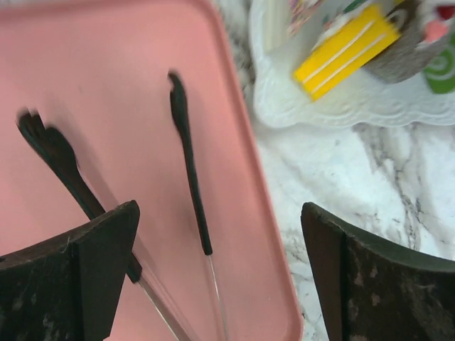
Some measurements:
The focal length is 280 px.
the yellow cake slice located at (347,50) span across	3.1 centimetres.
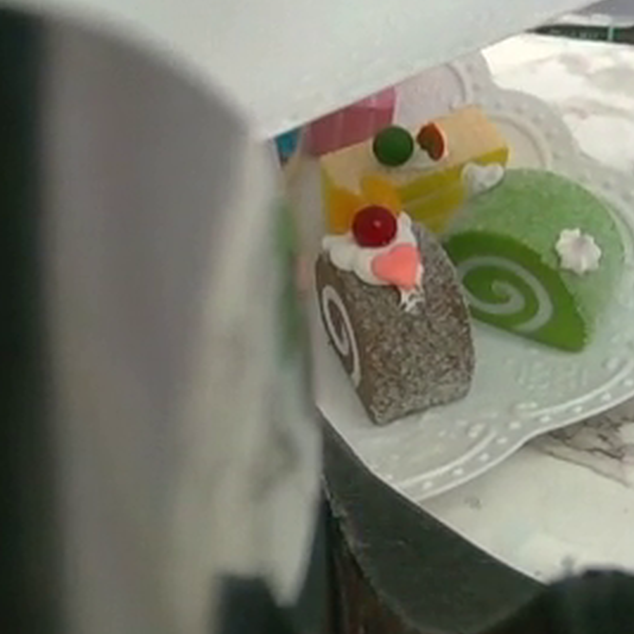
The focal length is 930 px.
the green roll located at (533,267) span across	5.5 centimetres.
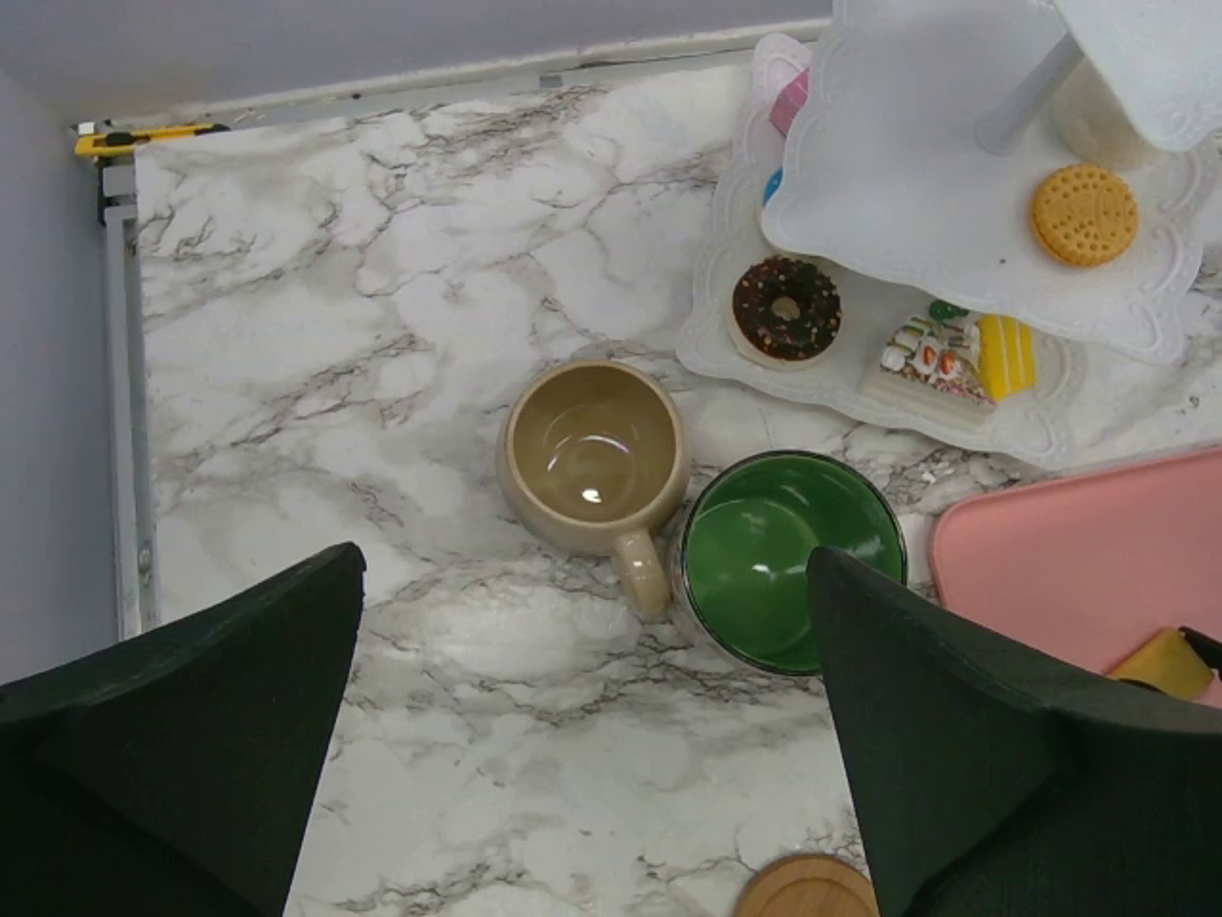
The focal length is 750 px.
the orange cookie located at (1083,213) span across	5.0 centimetres.
